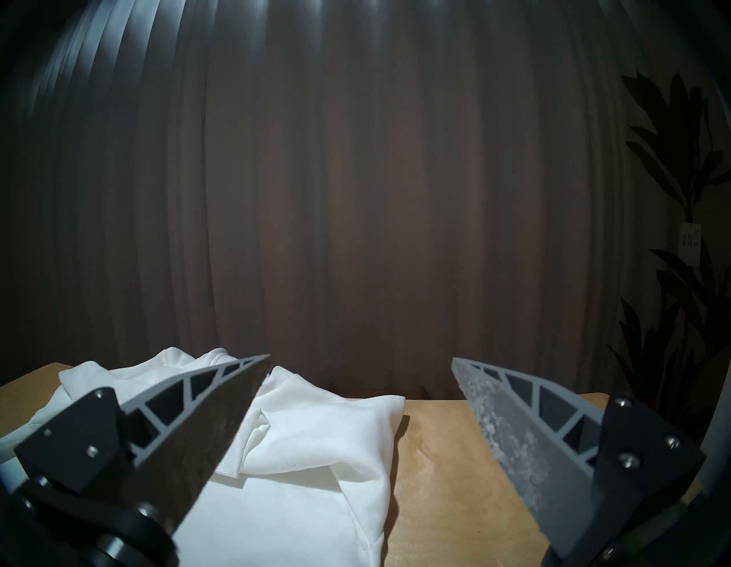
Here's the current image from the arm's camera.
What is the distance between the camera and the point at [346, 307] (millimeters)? 1021 millimeters
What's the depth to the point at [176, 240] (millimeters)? 1011 millimeters
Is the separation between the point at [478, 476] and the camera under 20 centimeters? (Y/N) N
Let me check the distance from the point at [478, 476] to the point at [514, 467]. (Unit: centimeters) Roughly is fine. 27 centimeters
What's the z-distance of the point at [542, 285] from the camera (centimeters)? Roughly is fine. 90 centimeters
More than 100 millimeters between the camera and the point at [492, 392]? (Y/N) N
